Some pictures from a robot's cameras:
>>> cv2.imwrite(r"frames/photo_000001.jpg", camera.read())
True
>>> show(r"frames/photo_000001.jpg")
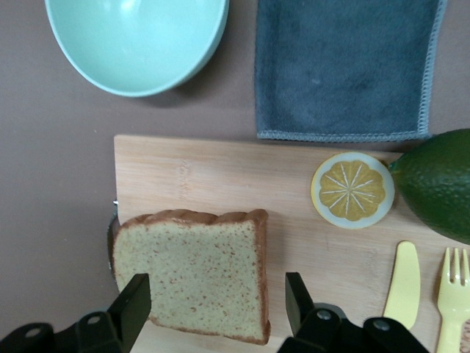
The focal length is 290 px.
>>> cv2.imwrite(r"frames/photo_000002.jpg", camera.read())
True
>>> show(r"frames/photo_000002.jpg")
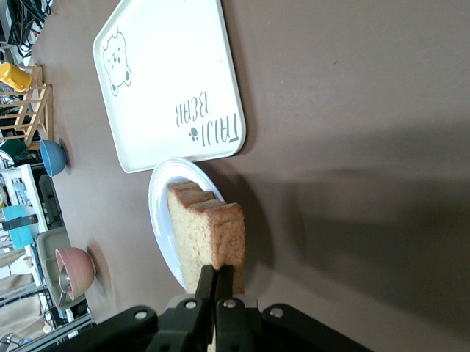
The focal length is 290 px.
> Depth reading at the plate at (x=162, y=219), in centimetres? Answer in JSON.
{"estimate_cm": 46.7}
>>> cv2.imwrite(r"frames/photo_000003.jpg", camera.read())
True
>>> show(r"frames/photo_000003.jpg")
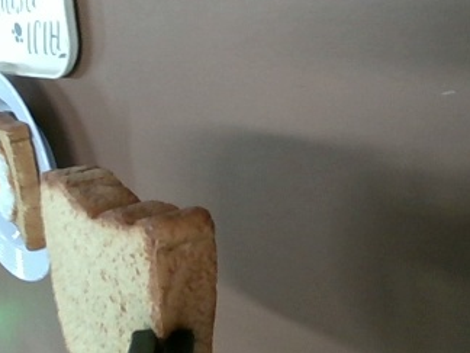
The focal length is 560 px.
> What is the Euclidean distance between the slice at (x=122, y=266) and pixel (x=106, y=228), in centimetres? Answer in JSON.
{"estimate_cm": 1.3}
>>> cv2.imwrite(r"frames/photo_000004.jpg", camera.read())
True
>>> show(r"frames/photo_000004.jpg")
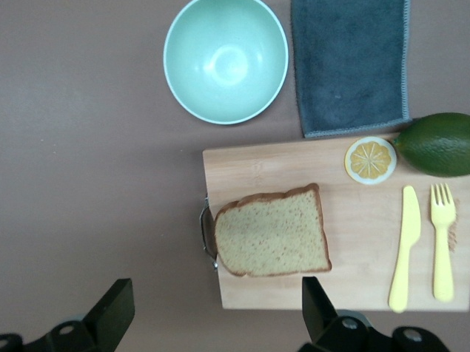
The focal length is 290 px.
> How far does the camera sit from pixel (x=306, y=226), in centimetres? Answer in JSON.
{"estimate_cm": 35.9}
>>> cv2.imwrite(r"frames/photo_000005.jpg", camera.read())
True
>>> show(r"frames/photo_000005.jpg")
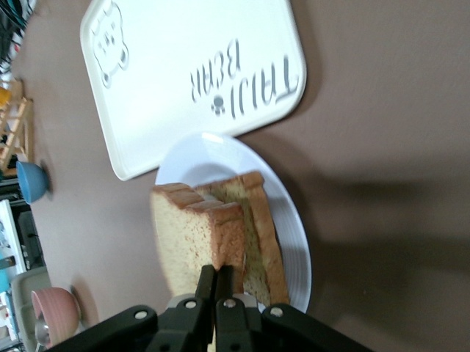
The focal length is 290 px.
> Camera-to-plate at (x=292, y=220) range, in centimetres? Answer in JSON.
{"estimate_cm": 21.5}
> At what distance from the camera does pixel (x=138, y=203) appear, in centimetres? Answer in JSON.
{"estimate_cm": 46.8}
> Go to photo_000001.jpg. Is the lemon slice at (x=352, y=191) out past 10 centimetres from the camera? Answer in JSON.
{"estimate": true}
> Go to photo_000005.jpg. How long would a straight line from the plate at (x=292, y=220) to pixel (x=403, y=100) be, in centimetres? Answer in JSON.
{"estimate_cm": 11.0}
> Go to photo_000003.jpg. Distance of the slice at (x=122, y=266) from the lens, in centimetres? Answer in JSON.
{"estimate_cm": 16.9}
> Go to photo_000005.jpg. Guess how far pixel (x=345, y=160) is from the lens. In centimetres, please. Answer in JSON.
{"estimate_cm": 21.4}
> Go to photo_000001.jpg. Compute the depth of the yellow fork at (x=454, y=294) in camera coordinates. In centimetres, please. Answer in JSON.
{"estimate_cm": 20.4}
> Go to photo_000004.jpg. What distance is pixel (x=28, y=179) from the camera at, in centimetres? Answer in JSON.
{"estimate_cm": 43.4}
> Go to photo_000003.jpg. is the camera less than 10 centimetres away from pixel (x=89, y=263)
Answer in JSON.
{"estimate": false}
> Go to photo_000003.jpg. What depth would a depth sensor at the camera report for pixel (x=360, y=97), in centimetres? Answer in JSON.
{"estimate_cm": 28.4}
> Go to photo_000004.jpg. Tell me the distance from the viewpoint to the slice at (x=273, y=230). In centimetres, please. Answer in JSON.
{"estimate_cm": 36.6}
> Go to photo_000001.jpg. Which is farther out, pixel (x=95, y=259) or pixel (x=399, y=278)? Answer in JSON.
{"estimate": "pixel (x=95, y=259)"}
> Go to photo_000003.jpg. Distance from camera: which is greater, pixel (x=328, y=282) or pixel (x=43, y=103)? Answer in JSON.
{"estimate": "pixel (x=43, y=103)"}
